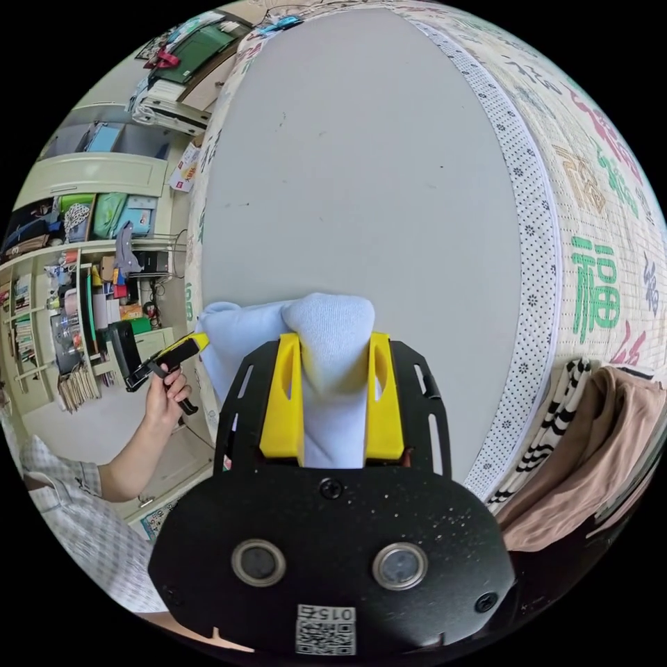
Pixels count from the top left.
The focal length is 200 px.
Is it the case that the spot at (269,298) lies farther from the camera than the spot at (209,455)?
no
Compute the norm of the vector from the spot at (269,298) to the spot at (209,455). Round it.
about 3.6 m
